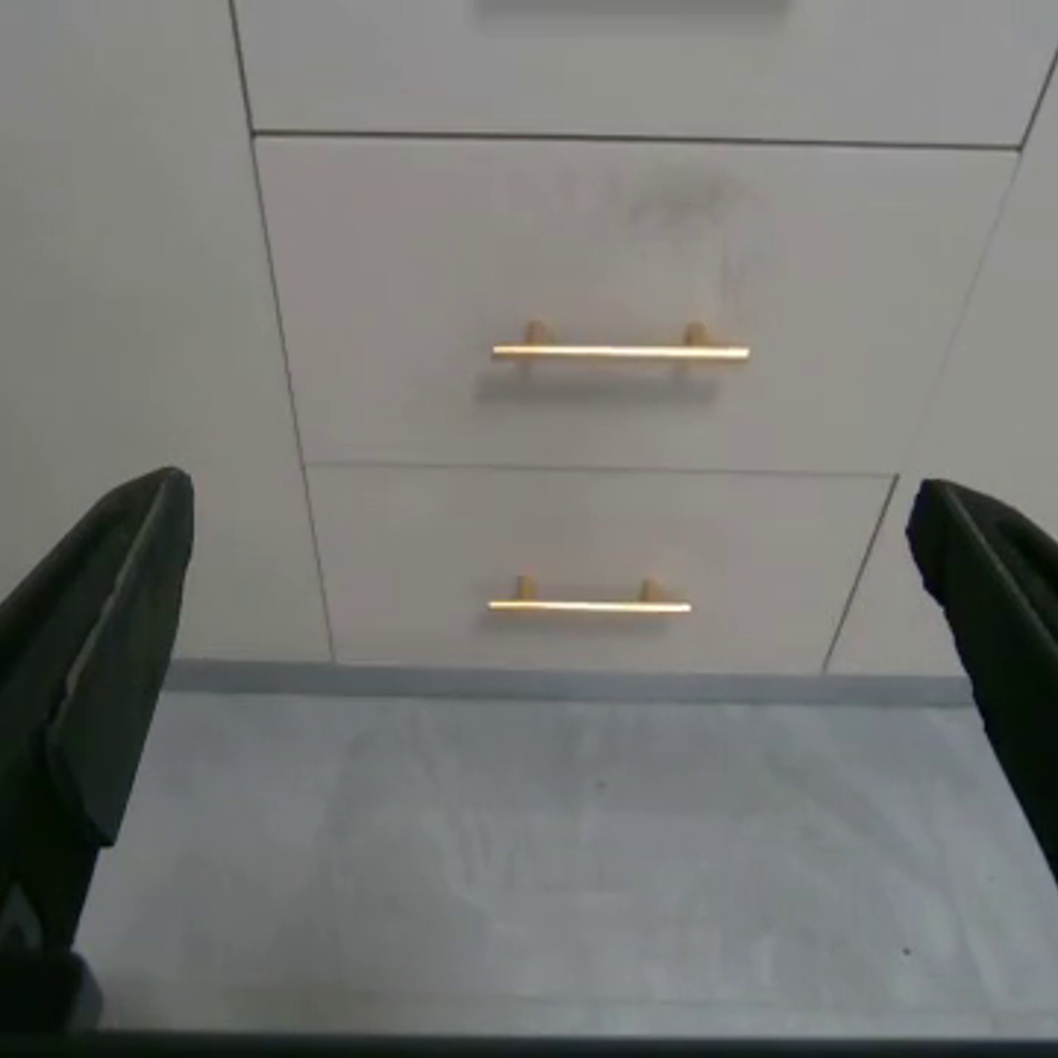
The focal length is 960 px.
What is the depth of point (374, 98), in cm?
50.6
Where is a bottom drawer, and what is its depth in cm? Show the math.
Position in the image: (745, 542)
Edge pixels: (325, 564), (854, 576)
Size in the image = √((854 − 325)² + (576 − 564)²) = 529 px
Actual size ≈ 42.9 cm
Depth = focal length × actual size / size in the image = 960 × 42.9 / 529 = 77.9 cm
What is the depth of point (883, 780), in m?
0.842
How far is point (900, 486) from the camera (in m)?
0.710
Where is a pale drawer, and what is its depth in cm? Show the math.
Position in the image: (803, 248)
Edge pixels: (280, 299), (959, 312)
Size in the image = √((959 − 280)² + (312 − 299)²) = 679 px
Actual size ≈ 42.7 cm
Depth = focal length × actual size / size in the image = 960 × 42.7 / 679 = 60.4 cm
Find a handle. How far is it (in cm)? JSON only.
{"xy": [536, 351], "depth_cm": 60.6}
